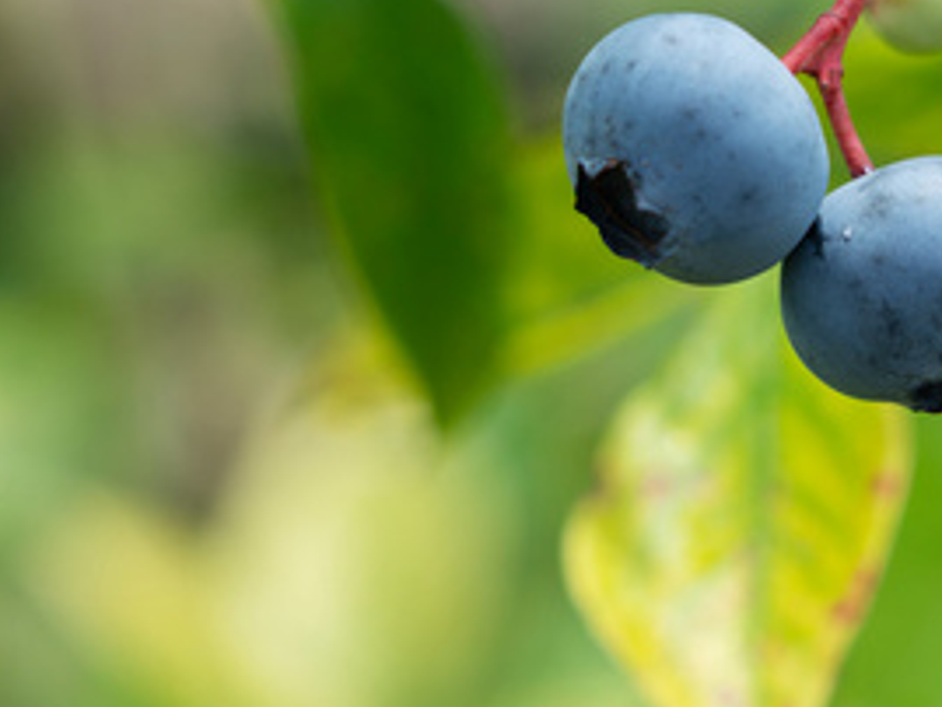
### Does the blueberry near (695, 148) surpass 3 centimetres in width?
No

### In this picture, how far from the camera is the green leaf near (383, 117)? Tell me briefly.
Roughly 24.7 centimetres from the viewpoint.

### What's the z-distance of the blueberry near (695, 148) from the camera? Tell me briefly.
Somewhere near 16.6 centimetres.

